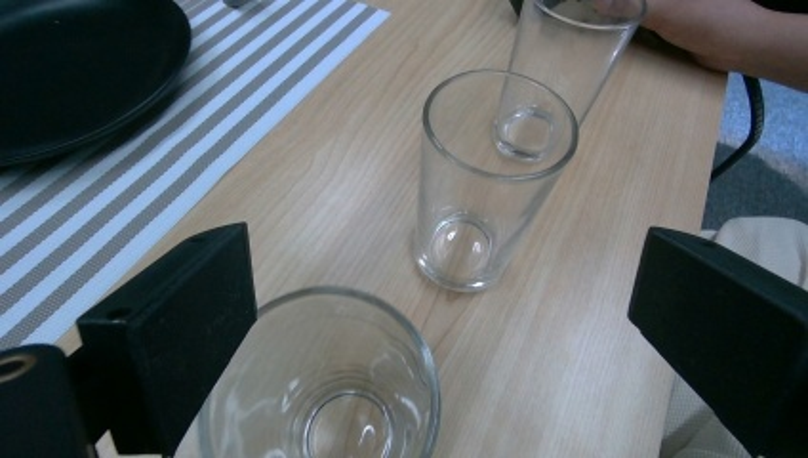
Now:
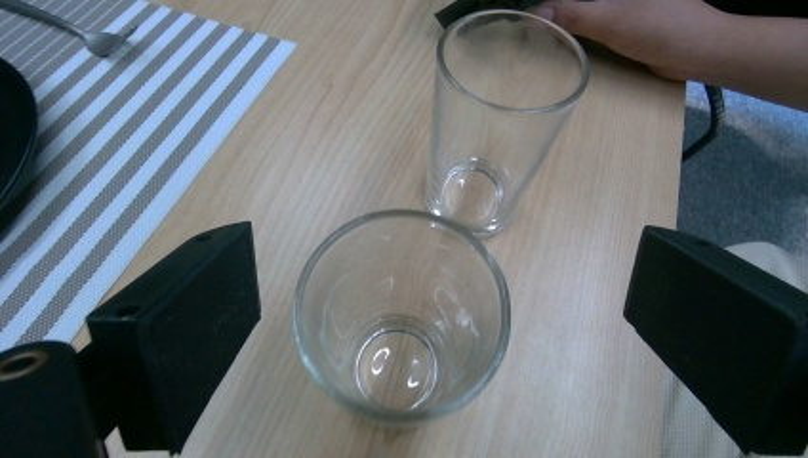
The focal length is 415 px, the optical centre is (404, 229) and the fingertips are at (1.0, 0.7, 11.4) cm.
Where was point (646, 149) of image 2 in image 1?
[684, 134]
